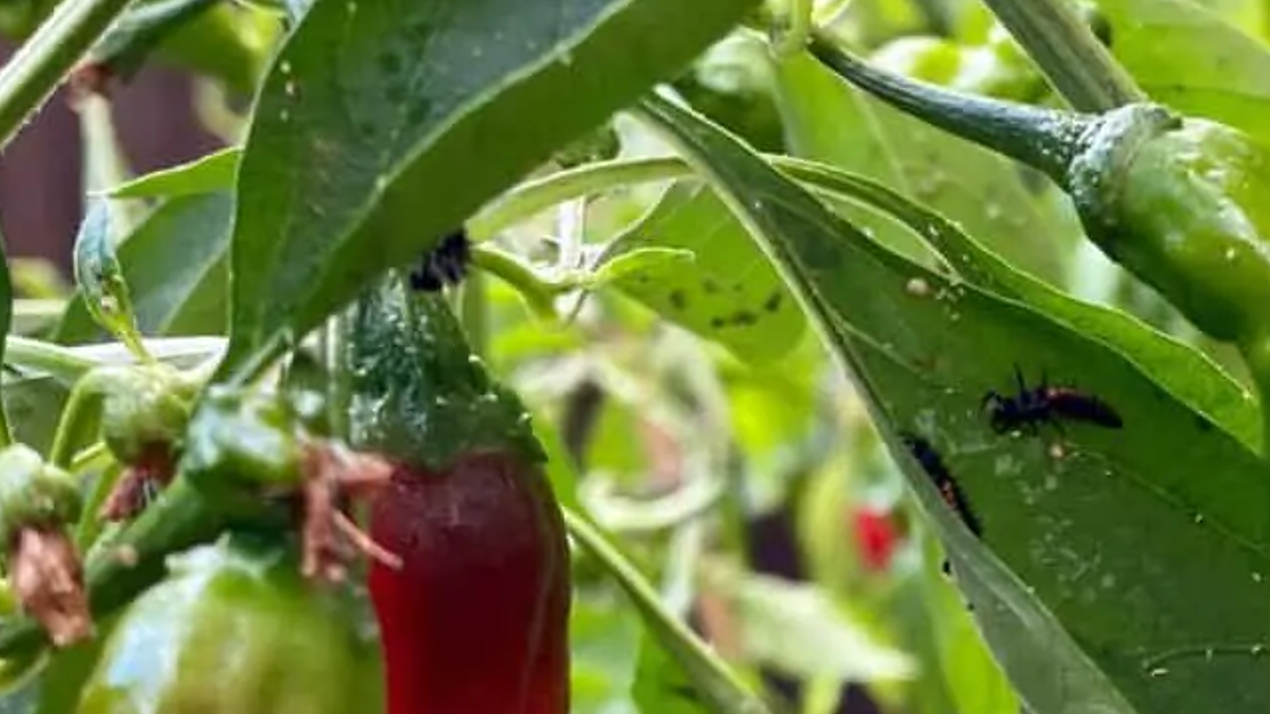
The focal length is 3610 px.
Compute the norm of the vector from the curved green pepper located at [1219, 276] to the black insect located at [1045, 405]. 0.8 in.
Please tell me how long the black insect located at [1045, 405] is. 0.4 in.
